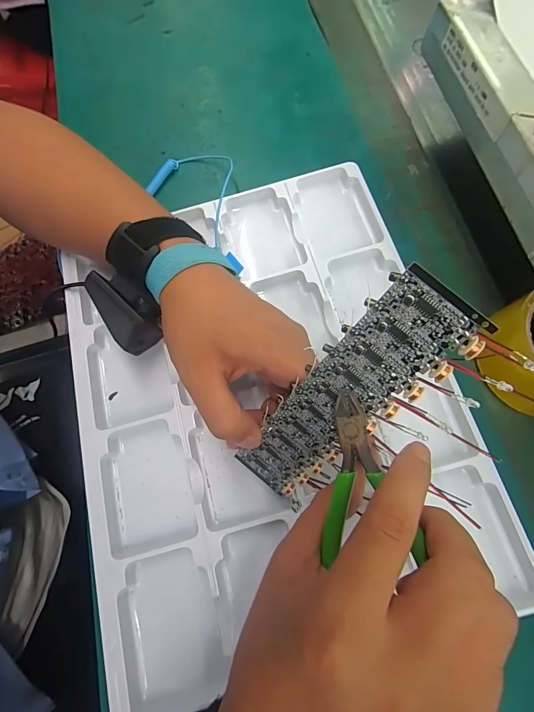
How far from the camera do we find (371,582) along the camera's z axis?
12.7 centimetres

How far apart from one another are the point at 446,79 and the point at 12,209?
0.374m

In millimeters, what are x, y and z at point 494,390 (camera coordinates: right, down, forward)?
(176, 27, 268)

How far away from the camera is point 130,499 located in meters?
0.258

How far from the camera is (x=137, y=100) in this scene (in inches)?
14.85

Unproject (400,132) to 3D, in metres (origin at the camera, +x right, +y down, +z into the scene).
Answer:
(0.134, -0.225, 0.347)

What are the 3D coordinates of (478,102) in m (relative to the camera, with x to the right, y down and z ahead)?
(0.157, -0.187, 0.255)

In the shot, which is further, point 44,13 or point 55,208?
point 44,13

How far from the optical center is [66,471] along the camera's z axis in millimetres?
436

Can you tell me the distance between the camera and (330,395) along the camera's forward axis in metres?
0.182

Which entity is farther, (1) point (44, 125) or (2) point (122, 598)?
(1) point (44, 125)

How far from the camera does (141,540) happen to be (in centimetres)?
24.9

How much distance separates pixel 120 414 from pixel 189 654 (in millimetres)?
171

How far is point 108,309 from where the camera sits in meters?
0.256

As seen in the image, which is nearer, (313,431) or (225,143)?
(313,431)

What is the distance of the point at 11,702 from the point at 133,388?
0.334 metres

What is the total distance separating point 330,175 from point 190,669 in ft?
1.308

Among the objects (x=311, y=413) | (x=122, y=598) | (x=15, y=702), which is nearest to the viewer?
(x=311, y=413)

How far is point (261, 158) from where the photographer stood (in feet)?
1.131

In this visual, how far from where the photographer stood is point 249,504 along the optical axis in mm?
252

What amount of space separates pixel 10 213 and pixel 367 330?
1.045ft

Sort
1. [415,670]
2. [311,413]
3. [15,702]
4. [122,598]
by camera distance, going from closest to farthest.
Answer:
[415,670]
[311,413]
[122,598]
[15,702]

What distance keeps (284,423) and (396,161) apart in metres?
0.285
